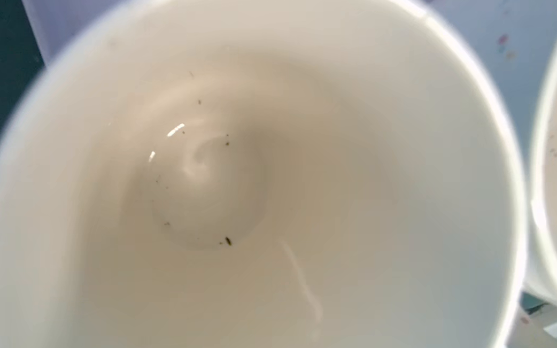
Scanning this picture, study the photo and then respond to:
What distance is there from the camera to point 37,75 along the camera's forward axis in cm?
12.3

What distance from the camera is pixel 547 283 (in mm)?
79

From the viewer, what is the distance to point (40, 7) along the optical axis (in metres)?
0.12

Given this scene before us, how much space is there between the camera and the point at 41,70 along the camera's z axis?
12.4 cm

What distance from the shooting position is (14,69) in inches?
4.77

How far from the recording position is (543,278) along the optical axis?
0.259ft
